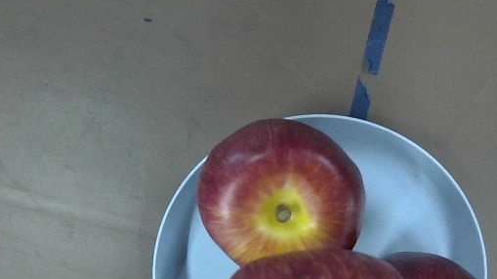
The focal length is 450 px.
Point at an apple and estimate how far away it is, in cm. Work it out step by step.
Location: (280, 190)
Endpoints: (198, 200), (361, 175)
Size in the image = √((361 - 198)² + (200 - 175)²) = 165 px
True size ≈ 7.2 cm
Distance from the camera = focal length · true size / size in the image = 450 · 7.2 / 165 = 19.6 cm
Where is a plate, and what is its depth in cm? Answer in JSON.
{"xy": [417, 210], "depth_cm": 25.6}
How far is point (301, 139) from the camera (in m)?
0.192
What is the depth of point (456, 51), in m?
0.248
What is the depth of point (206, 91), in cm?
25.6
